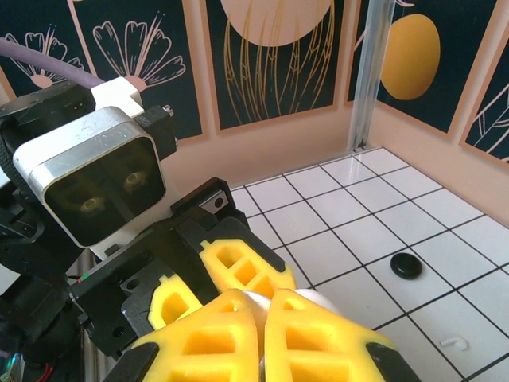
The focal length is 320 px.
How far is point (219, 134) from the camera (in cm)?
72.4
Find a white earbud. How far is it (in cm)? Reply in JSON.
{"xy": [260, 305], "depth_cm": 8.0}
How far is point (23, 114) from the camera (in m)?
0.171
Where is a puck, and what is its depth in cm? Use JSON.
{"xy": [406, 265], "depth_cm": 51.4}
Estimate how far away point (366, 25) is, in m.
0.718
